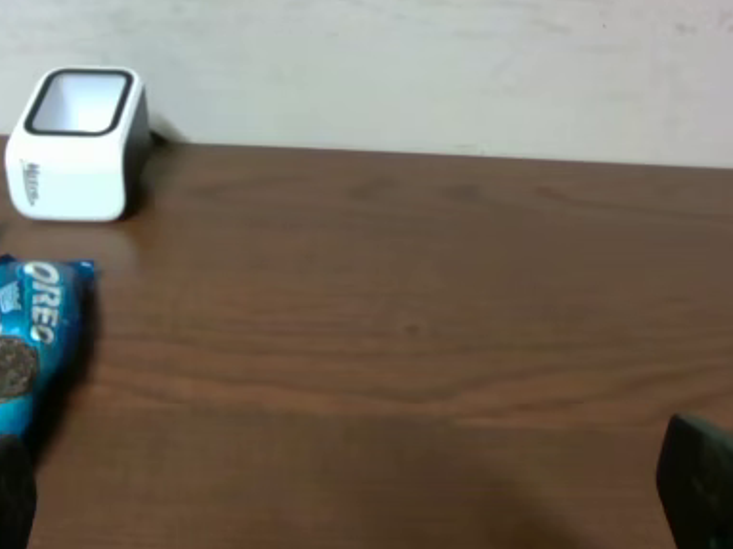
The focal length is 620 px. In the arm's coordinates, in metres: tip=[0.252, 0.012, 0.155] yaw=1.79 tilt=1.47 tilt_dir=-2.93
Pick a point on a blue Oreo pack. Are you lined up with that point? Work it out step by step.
Blue Oreo pack: at (29, 314)
Where the gripper would land if lowered vertically: below the image
Offset right in the image: about -0.152 m
Offset up in the image: about 0.188 m
Image right, in the arm's axes = (cos(yaw), sin(yaw)) = (cos(1.79), sin(1.79)) = (-0.217, 0.976)
Image up, in the arm's axes = (-sin(yaw), cos(yaw)) = (-0.976, -0.217)
Move = offset right * image right + offset up * image up = -0.152 * (-0.217, 0.976) + 0.188 * (-0.976, -0.217) = (-0.151, -0.189) m
New position = tip + move = (0.252, 0.012) + (-0.151, -0.189) = (0.101, -0.177) m
Length of the move = sqrt((-0.151)^2 + (-0.189)^2) = 0.242 m
Lined up (within 0.02 m)? 0.242 >= 0.02, so no
